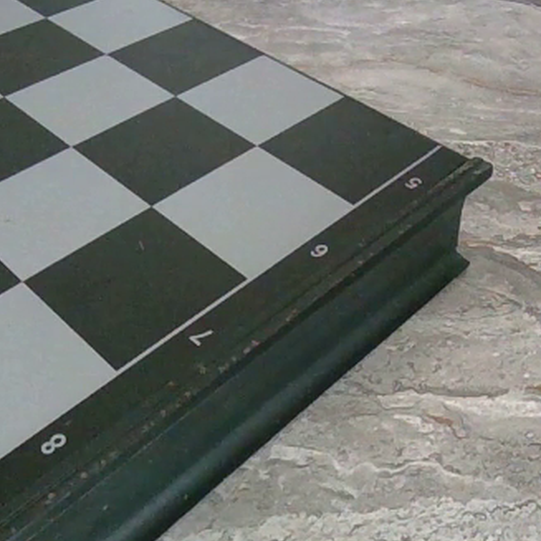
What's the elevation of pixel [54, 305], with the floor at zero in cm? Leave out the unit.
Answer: 4.1
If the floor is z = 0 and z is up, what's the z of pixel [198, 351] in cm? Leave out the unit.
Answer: 4.0
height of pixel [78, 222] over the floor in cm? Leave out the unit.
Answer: 4.1
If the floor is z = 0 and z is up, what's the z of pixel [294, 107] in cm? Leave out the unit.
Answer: 4.1
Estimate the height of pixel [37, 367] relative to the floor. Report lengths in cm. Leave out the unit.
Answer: 4.1
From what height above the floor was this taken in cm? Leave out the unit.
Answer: 15.9
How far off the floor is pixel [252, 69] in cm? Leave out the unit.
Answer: 4.1
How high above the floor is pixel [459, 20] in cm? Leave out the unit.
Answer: 0.0
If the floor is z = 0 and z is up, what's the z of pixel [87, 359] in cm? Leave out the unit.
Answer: 4.0
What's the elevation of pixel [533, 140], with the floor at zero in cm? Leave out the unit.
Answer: 0.0
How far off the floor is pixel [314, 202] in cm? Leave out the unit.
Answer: 4.1
